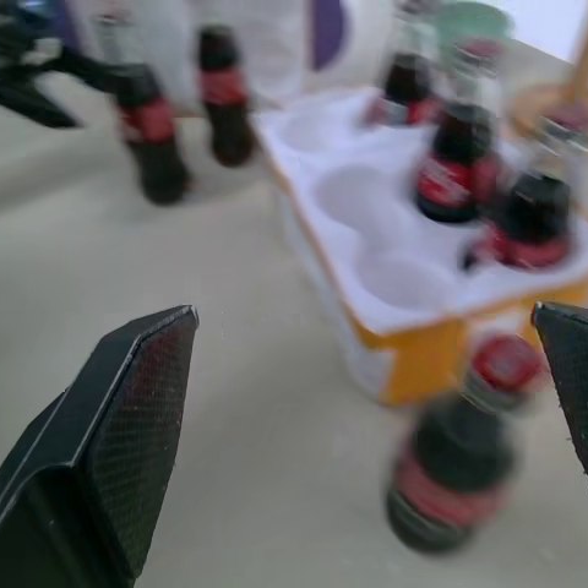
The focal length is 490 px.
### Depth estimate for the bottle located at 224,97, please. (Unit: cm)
46.3cm

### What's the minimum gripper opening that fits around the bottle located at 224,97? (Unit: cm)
4.3cm

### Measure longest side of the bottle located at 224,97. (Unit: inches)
5.6in

